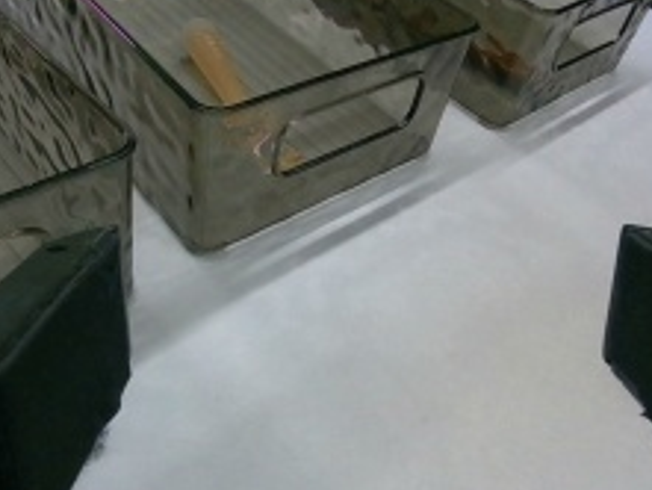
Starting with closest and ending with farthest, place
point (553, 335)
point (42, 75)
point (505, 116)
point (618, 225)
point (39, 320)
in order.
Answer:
point (39, 320), point (42, 75), point (553, 335), point (618, 225), point (505, 116)

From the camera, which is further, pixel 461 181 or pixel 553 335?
pixel 461 181

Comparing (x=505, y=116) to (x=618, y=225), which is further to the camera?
(x=505, y=116)

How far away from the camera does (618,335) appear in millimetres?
97

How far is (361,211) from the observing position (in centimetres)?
30.6

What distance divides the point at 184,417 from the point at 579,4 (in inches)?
11.06

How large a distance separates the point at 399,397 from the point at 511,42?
0.664 ft

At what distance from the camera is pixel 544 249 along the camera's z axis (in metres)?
0.310

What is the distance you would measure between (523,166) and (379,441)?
19.1 centimetres

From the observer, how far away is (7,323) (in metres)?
0.070

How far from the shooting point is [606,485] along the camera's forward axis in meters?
0.231

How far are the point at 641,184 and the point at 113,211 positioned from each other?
29.2 centimetres

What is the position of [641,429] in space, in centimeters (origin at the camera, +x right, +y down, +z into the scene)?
(12.1, 7.1, 24.9)

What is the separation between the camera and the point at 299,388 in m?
0.236

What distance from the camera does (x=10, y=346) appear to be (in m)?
0.067

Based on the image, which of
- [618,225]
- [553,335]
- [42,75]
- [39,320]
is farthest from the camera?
[618,225]

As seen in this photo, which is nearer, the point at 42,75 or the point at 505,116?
the point at 42,75

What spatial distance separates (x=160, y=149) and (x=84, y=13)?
6.6cm

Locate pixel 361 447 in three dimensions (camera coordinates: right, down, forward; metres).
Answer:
(0.012, 0.070, 0.225)

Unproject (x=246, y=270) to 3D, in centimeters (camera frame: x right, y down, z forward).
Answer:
(-3.3, 1.0, 27.0)

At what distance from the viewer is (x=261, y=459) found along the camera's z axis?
0.216 meters

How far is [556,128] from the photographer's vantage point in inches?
15.14

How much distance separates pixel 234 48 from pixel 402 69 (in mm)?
150
